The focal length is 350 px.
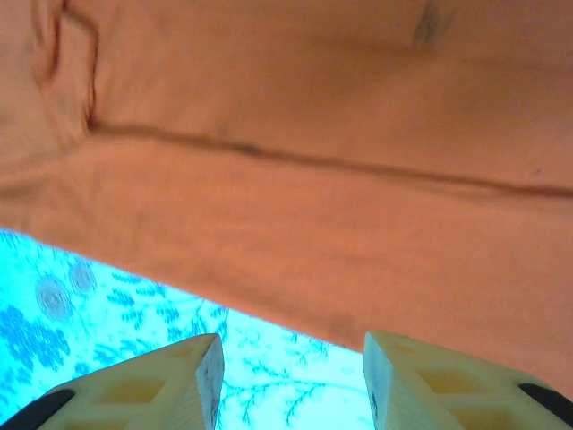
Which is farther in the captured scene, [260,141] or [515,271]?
[260,141]

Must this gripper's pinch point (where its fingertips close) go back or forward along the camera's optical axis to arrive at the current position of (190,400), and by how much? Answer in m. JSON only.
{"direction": "back", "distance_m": 0.028}

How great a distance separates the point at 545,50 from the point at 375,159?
0.08 meters

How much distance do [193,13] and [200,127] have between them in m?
0.06

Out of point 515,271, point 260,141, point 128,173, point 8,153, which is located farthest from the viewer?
point 8,153

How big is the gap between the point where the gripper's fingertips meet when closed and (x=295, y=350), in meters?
0.12

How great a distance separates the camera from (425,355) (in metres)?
0.07

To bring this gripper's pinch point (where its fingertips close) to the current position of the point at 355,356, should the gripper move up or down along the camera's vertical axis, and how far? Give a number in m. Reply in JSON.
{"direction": "down", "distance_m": 0.041}

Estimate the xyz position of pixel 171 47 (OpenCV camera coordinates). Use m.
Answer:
(-0.065, -0.092, 0.191)

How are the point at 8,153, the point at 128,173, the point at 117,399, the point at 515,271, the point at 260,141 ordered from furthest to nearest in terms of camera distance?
the point at 8,153 > the point at 128,173 > the point at 260,141 > the point at 515,271 > the point at 117,399

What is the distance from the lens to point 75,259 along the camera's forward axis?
0.25 meters

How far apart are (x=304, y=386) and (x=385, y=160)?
0.14 metres

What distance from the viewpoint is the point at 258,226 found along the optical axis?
0.19 meters

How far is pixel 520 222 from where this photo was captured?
149 mm

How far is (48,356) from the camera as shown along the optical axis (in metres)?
0.29

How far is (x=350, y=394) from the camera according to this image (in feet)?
0.64

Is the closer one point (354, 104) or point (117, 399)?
point (117, 399)

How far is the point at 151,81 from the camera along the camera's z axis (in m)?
0.20

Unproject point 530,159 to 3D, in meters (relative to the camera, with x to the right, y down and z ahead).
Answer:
(0.100, -0.023, 0.143)

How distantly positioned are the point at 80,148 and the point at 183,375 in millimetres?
213

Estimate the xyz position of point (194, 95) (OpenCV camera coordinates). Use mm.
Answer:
(-52, -65, 191)

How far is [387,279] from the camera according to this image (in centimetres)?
17.4

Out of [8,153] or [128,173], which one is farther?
[8,153]

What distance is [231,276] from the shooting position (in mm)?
206

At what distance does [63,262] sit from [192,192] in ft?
0.44

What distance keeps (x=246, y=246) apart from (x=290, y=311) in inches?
1.73

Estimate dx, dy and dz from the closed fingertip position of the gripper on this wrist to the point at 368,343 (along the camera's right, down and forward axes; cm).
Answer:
(1.9, -0.3, -0.5)
